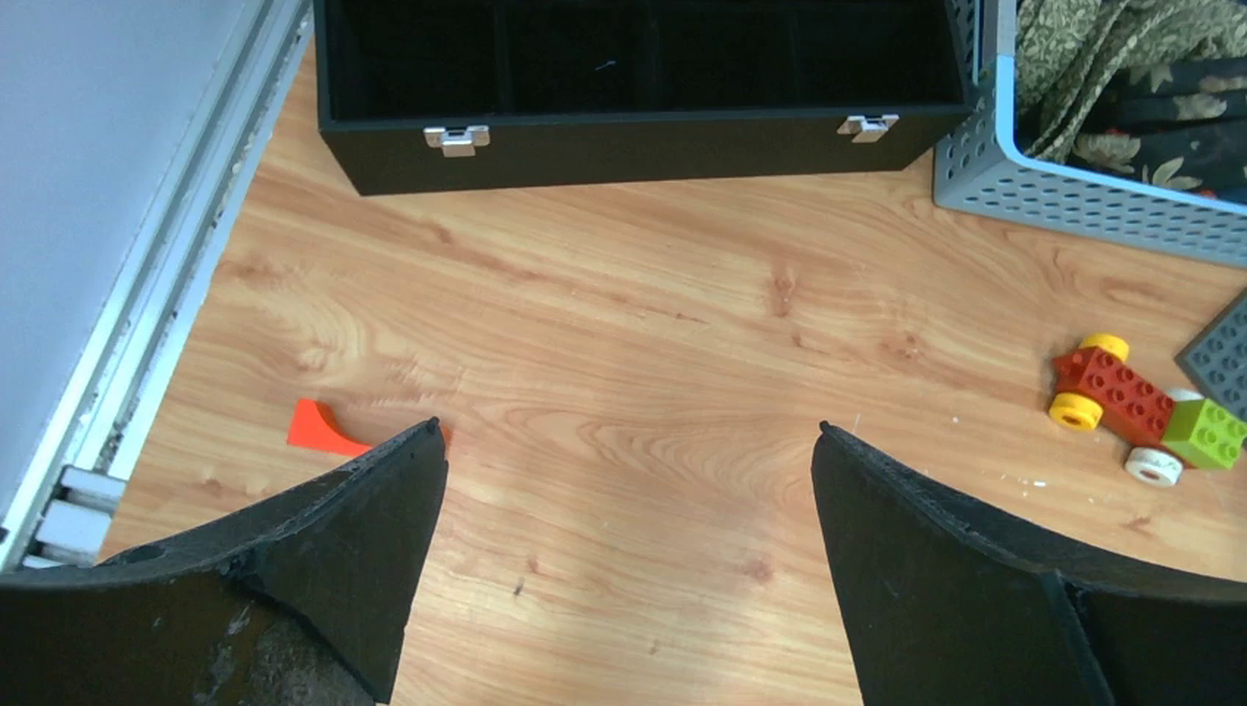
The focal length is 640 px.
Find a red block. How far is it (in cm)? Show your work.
Position in the image: (1093, 375)
Endpoints: (1062, 356), (1163, 429)
Apparent span = sqrt((1163 - 1062)^2 + (429 - 356)^2) = 125 px
Real span: about 7.5 cm
Distance = focal length * real span / apparent span = 640 * 7.5 / 125 = 38.4 cm
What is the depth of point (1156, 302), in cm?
44.4
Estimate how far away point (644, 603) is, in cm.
36.1
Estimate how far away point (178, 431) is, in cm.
33.8
